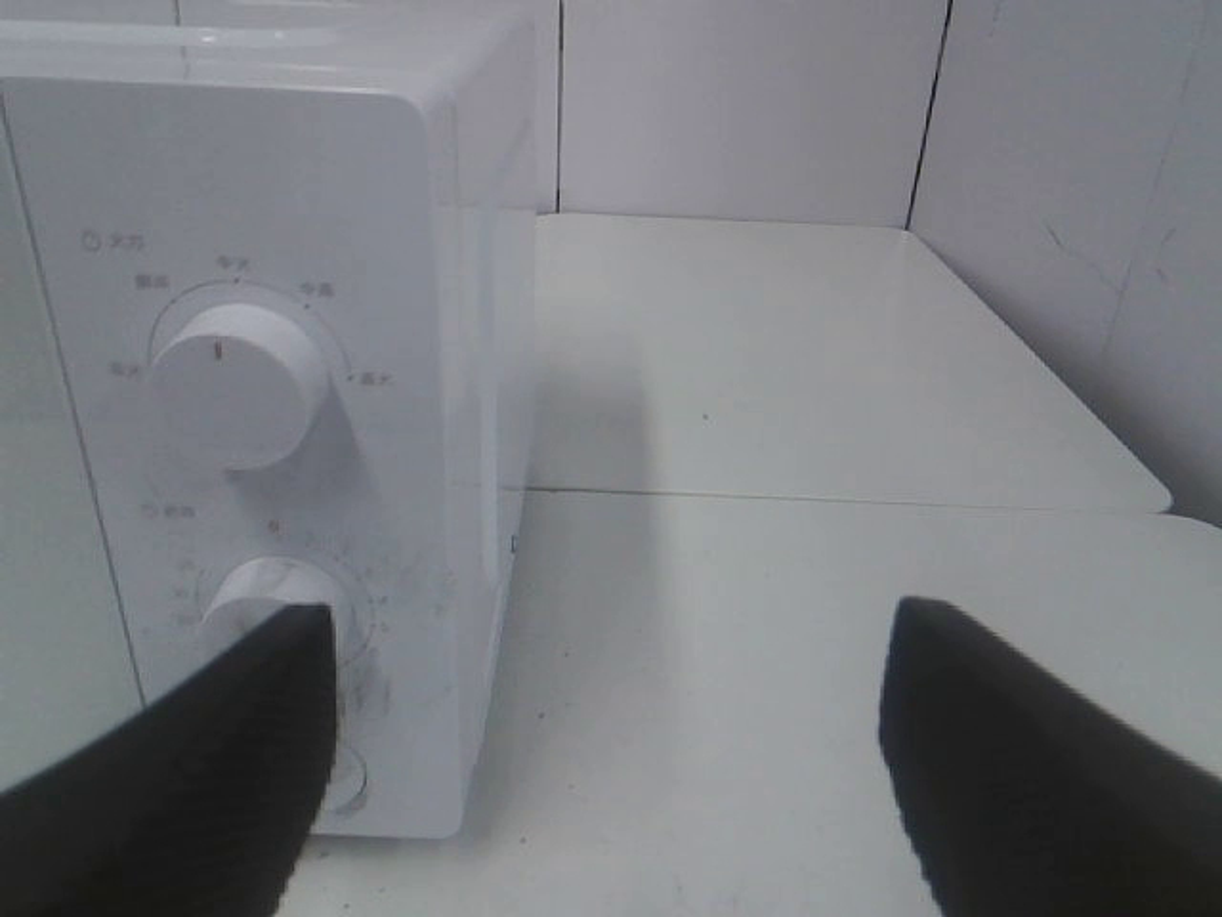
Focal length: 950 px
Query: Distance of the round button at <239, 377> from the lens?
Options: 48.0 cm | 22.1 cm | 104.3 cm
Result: 22.1 cm
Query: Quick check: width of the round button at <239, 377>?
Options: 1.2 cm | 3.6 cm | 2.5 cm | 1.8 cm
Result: 3.6 cm
